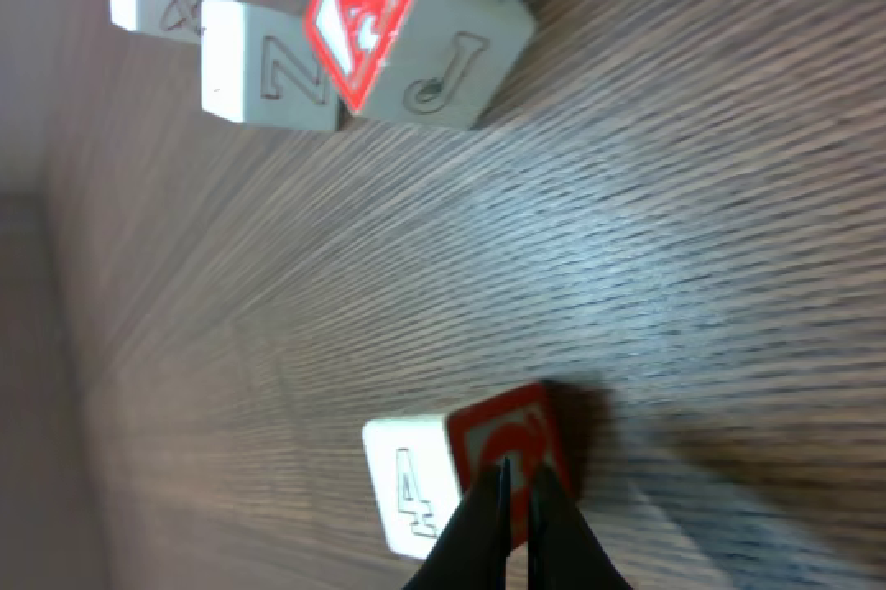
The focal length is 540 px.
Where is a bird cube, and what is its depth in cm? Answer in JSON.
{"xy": [418, 55], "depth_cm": 9.9}
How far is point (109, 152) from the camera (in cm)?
38.0
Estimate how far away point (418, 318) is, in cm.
15.0
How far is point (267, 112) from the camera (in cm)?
15.0
